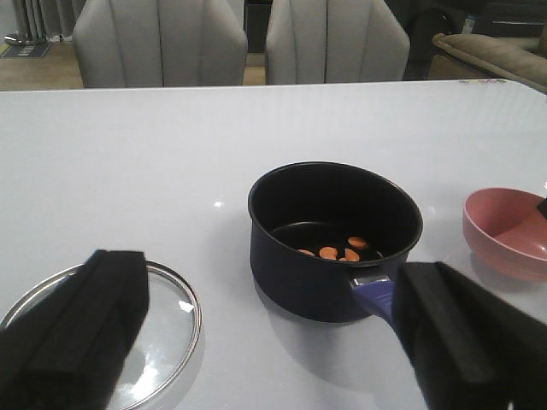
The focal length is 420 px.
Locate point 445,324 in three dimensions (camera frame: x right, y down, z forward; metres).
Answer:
(0.033, 0.027, 0.082)

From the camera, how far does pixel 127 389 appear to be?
13.34 inches

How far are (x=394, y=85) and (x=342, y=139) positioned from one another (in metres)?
0.367

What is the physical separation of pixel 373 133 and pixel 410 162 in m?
0.114

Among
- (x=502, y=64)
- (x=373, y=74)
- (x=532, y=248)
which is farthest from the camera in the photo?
(x=502, y=64)

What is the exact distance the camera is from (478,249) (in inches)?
18.07

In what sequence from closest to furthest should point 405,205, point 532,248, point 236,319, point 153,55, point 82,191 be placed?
point 236,319 < point 405,205 < point 532,248 < point 82,191 < point 153,55

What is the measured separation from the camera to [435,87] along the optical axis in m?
1.046

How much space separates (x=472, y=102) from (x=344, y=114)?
0.335 metres

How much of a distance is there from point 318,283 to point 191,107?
562 mm

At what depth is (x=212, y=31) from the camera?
1.277m

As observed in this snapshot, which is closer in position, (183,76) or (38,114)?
(38,114)

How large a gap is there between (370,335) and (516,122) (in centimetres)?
69.7

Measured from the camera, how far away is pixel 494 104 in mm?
973

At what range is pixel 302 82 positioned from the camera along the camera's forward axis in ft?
4.651

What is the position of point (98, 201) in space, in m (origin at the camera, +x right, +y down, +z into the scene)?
(-0.228, 0.020, 0.548)

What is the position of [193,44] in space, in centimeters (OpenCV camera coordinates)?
(-25.0, -43.9, 130.8)

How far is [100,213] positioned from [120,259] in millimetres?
468

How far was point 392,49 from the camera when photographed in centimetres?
136.6

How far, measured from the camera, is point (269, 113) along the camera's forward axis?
83.6cm

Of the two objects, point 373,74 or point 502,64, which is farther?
point 502,64

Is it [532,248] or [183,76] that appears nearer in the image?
[532,248]

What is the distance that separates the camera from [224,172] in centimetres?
62.9
